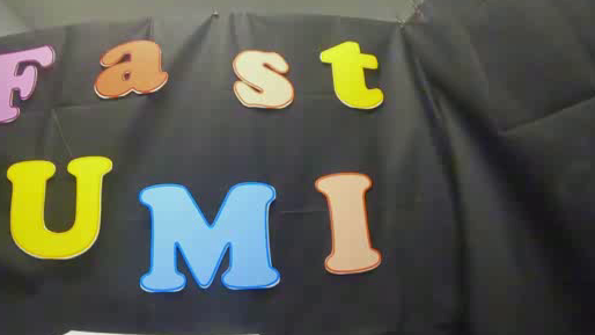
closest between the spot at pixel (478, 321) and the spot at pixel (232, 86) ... spot at pixel (478, 321)
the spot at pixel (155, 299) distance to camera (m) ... 0.783
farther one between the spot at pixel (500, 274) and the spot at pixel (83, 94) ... spot at pixel (83, 94)
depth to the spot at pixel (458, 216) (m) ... 0.918
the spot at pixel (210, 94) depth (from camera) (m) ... 1.019
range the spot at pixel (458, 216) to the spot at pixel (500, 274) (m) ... 0.213
